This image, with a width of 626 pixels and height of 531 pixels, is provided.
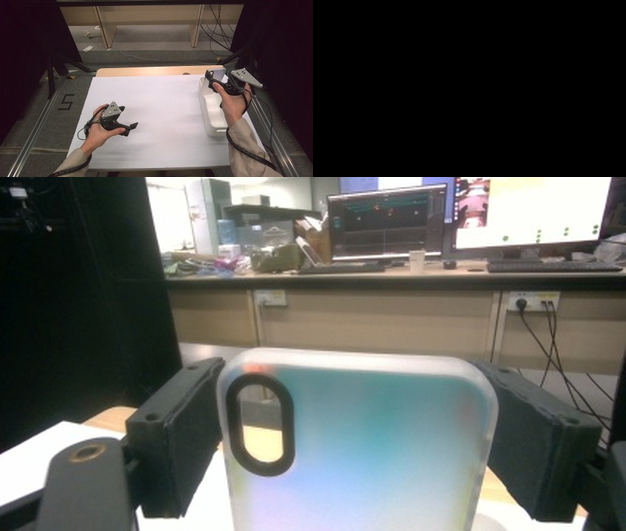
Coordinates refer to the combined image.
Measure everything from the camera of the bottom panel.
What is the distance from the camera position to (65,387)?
1256 millimetres

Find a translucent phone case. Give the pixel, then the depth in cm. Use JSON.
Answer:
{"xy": [357, 445], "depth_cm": 7.5}

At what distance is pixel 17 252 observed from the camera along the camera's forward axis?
1.121 metres

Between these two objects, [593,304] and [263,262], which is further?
[263,262]

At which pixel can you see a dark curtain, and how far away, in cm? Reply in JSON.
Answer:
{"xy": [82, 295], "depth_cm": 131.2}

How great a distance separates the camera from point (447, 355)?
1565mm

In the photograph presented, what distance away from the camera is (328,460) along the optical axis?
7.6cm

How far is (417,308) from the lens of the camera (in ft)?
4.972

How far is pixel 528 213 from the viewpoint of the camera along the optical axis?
1541 mm

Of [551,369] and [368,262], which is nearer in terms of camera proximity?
[551,369]

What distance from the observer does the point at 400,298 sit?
4.989 feet

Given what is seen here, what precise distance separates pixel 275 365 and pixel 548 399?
0.064 meters

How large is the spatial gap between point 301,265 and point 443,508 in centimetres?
183.4

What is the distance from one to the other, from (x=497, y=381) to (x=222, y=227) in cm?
235.2

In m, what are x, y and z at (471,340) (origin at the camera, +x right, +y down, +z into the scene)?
(0.748, -0.074, 1.500)

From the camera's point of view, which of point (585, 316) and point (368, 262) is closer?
point (585, 316)

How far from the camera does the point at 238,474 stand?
0.260ft

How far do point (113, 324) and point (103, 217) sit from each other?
43.5 cm

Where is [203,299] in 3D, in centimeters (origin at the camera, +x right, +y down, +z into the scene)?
(-63.1, -32.0, 184.3)
